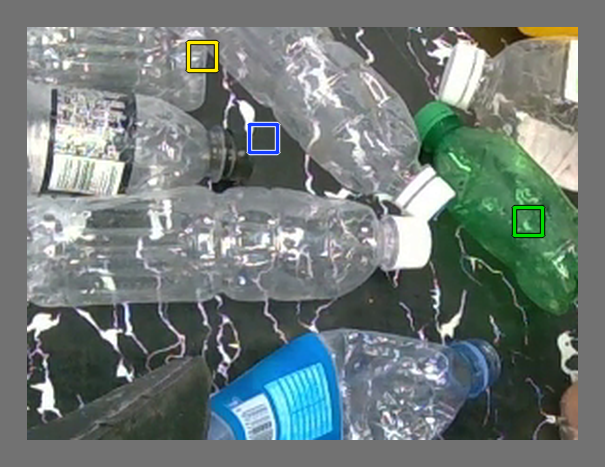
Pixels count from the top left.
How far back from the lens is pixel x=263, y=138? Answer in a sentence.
From the viewpoint of this photo, pixel x=263, y=138 is 48.0 centimetres away.

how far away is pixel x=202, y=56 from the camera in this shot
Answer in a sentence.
Pixel x=202, y=56 has a depth from the camera of 45.2 centimetres.

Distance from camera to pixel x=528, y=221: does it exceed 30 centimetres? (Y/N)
Y

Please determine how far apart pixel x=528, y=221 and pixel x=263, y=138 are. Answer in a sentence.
The distance of pixel x=528, y=221 from pixel x=263, y=138 is about 17.5 centimetres.

